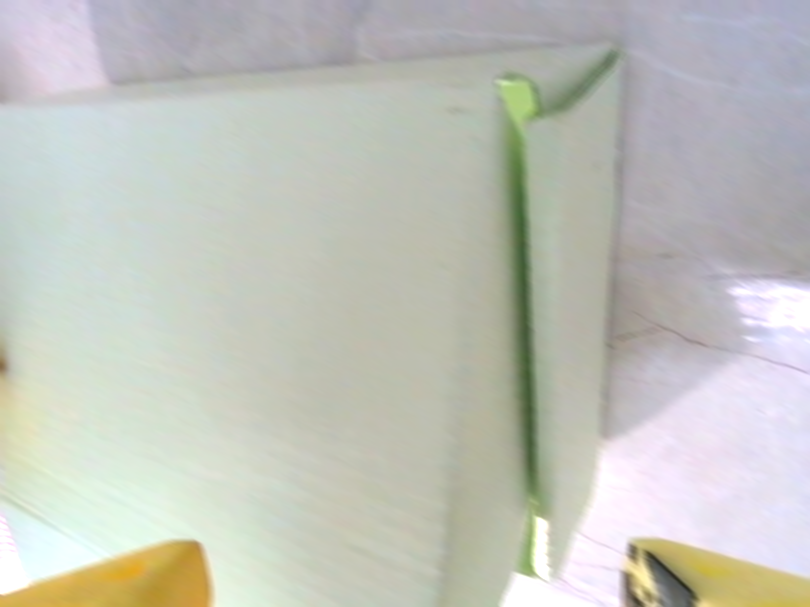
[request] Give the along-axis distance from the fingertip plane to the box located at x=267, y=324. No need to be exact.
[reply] Approx. 1 inch
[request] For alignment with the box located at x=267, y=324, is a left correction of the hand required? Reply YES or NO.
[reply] YES
